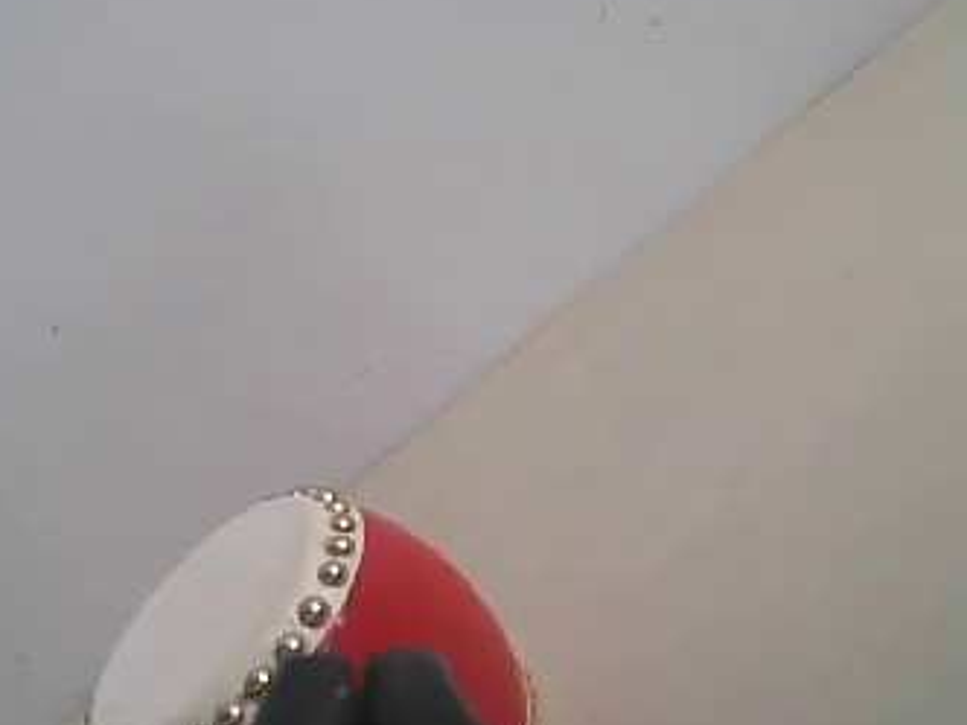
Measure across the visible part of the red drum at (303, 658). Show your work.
Real size ~ 13.5 cm
Opposite edges: (90, 706), (491, 617)
Apparent size = sqrt((491 - 90)**2 + (706 - 617)**2) = 411 px
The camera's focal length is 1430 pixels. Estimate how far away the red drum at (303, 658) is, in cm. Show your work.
Depth = focal length * real size / apparent size = 1430 * 13.5 / 411 = 47.0 cm
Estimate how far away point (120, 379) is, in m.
0.693
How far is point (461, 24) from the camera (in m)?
0.626
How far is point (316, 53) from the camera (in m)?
0.628
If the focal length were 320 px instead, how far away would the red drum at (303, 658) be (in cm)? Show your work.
Depth = focal length * real size / apparent size = 320 * 13.5 / 411 = 10.5 cm
